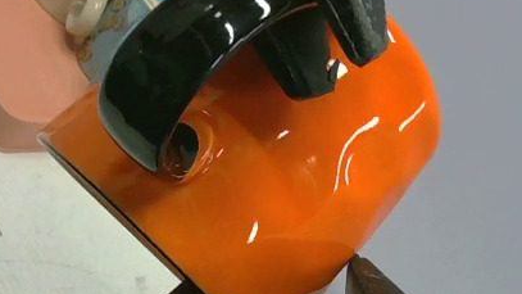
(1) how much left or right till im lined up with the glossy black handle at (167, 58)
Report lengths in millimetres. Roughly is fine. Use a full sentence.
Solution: The TCP must translate sideways to align with the glossy black handle at (167, 58), by 19 millimetres left.
